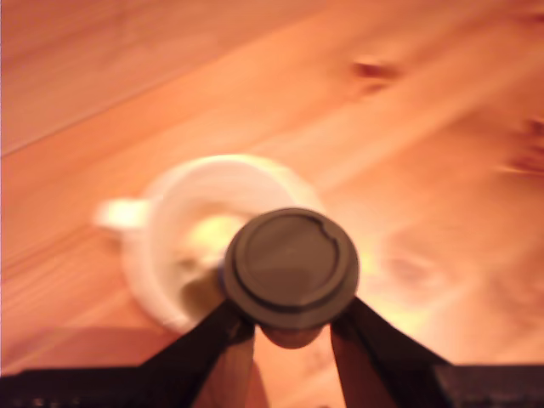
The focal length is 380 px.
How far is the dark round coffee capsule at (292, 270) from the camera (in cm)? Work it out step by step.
True size ≈ 3.0 cm
Endpoints: (243, 226), (340, 312)
Apparent size = √((340 − 243)² + (312 − 226)²) = 130 px
Distance from the camera = focal length × true size ÷ apparent size = 380 × 3.0 ÷ 130 = 8.8 cm
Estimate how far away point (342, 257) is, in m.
0.09
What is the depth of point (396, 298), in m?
0.24
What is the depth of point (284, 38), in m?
0.30
